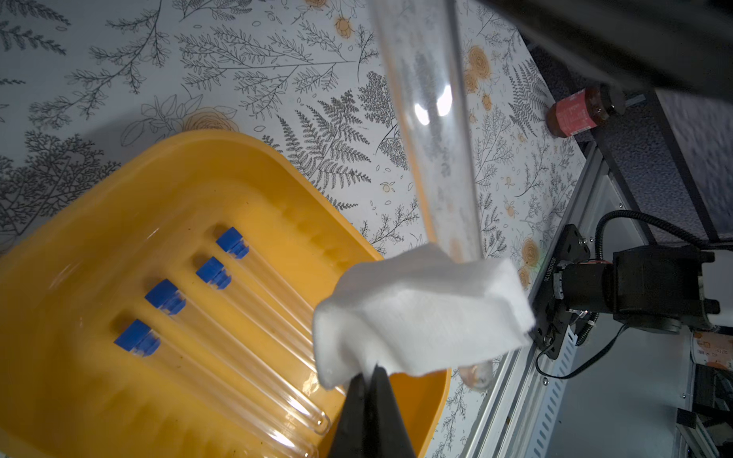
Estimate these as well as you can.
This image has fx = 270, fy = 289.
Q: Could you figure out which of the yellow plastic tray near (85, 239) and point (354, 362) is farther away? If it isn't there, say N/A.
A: The yellow plastic tray near (85, 239)
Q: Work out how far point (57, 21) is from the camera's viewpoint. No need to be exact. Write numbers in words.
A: Seventeen centimetres
